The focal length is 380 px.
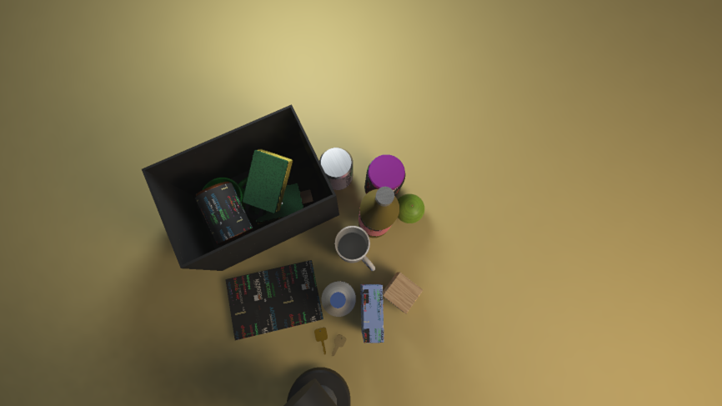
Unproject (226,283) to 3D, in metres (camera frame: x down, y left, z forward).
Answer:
(0.183, 0.305, 0.867)

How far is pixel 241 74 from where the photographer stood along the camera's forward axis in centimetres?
98.1

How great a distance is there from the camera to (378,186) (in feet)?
2.572

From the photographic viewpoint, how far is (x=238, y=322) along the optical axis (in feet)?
2.795

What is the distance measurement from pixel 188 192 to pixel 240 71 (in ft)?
1.122

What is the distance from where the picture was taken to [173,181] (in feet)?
2.618

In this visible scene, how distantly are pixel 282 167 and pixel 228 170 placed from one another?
195 mm

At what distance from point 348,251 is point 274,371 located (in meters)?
0.308

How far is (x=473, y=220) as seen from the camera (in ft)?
3.029

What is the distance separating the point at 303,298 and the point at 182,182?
1.201ft

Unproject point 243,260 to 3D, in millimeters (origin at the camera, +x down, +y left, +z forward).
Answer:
(133, 272, 883)

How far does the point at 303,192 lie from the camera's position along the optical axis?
0.893 meters

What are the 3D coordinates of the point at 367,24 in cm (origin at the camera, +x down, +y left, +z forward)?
(-47.9, -1.7, 102.0)

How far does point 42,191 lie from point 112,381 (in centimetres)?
47.3

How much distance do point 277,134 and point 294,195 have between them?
0.139 m

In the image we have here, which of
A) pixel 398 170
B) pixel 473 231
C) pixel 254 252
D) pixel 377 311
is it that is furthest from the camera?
pixel 473 231

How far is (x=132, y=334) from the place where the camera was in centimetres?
85.2

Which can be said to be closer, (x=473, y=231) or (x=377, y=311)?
(x=377, y=311)

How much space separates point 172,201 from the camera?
0.765 m

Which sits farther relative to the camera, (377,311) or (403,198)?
(403,198)

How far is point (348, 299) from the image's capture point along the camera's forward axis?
0.756m

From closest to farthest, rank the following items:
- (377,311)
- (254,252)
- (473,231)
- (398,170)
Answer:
(377,311) < (398,170) < (254,252) < (473,231)
